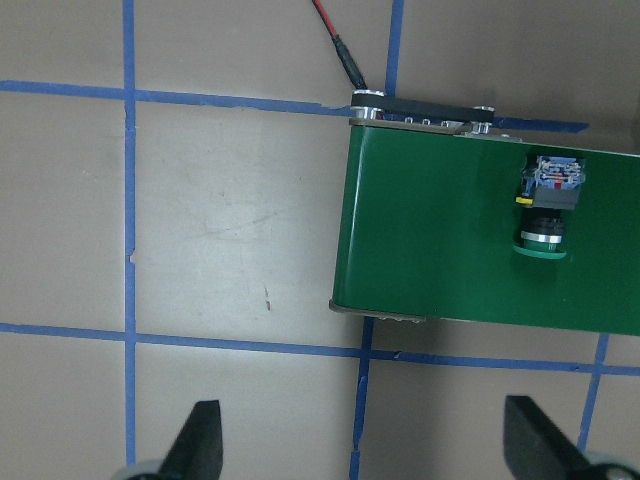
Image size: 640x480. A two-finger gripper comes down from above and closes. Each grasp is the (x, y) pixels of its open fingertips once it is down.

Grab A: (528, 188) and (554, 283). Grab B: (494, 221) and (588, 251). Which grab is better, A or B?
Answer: B

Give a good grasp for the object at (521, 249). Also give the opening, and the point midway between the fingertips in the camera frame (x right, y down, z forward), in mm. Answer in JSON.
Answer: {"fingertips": [[530, 260], [561, 150]], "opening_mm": 90, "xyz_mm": [178, -28, 371]}

